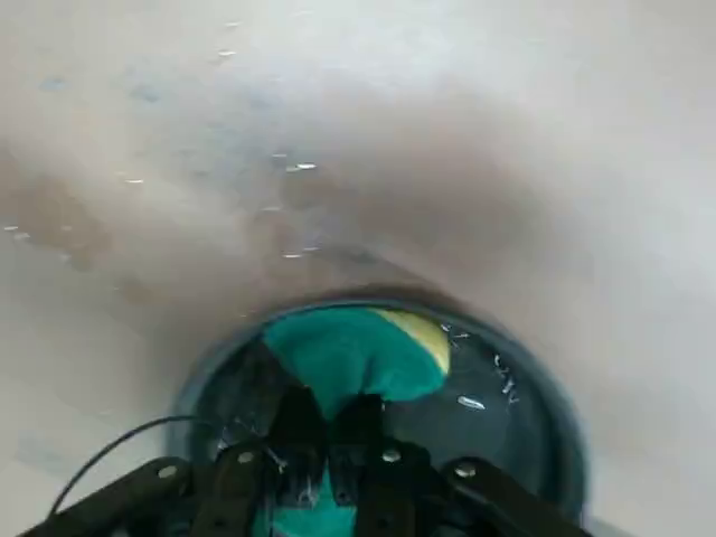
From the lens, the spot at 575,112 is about 0.141m away.
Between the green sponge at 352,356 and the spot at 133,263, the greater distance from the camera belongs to the spot at 133,263.
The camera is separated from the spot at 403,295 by 0.169m.
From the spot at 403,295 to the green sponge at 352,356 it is 0.036m.
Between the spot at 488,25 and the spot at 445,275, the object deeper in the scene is the spot at 445,275.
